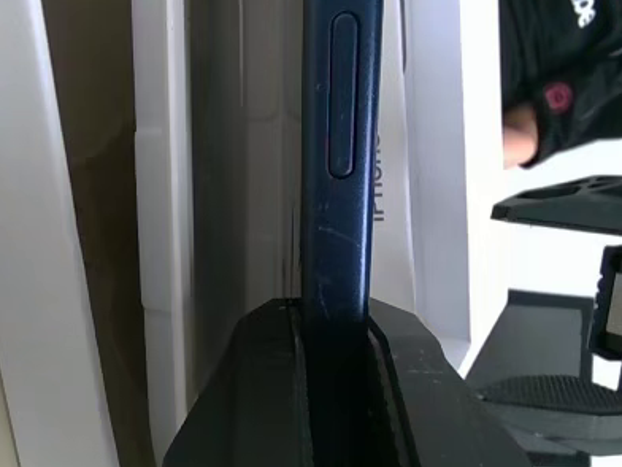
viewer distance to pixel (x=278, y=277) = 0.128 meters
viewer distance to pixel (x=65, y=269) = 0.091 meters
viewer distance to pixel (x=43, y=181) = 0.088 meters
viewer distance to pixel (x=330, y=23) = 0.079 meters
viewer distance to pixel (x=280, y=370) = 0.072 meters
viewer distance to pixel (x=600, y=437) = 0.181 meters
